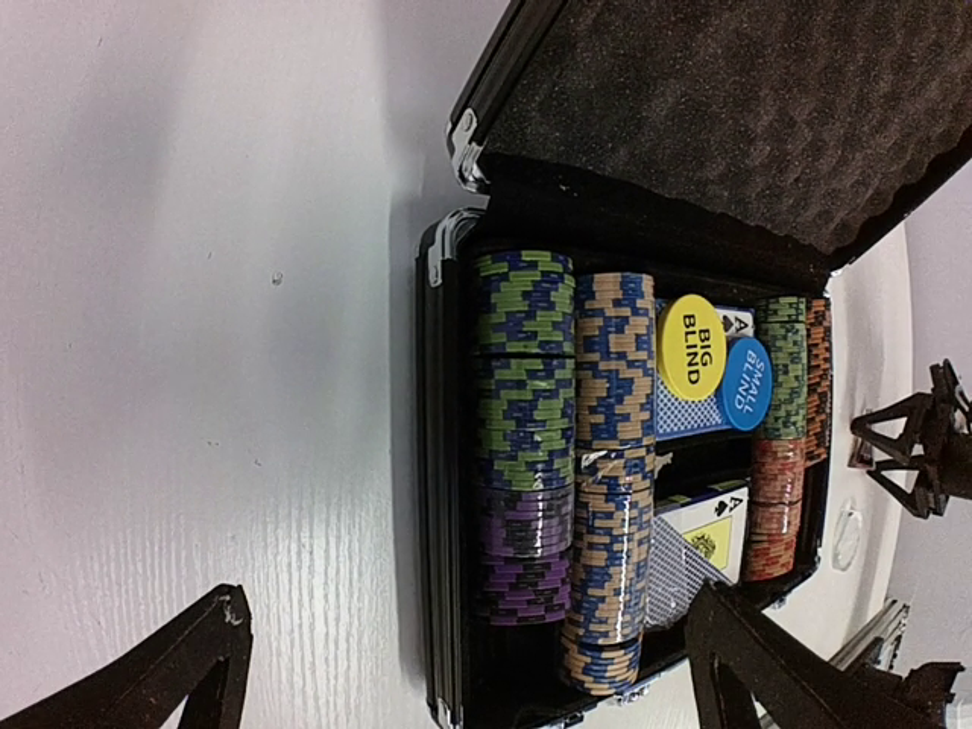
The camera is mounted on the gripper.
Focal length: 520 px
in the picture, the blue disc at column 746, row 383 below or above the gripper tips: Above.
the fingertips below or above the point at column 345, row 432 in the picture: Below.
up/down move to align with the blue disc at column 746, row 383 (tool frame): Down: 3.1 cm.
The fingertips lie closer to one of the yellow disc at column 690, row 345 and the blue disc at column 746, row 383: the yellow disc.
